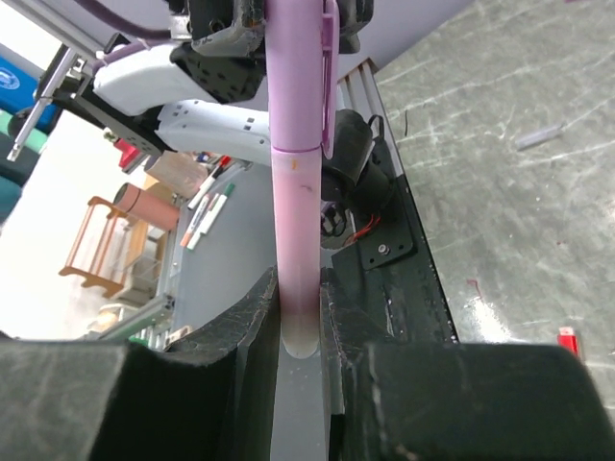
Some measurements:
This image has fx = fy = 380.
[request] camera to the surface at (457, 214) distance pls
Use cm.
[reply] around 41.7cm
[request] So which is further, the surface at (159, 153) or the surface at (434, 412)?
[reply] the surface at (159, 153)
[request] Distance from camera: which is greater, the surface at (575, 205) or the surface at (175, 246)?
[reply] the surface at (175, 246)
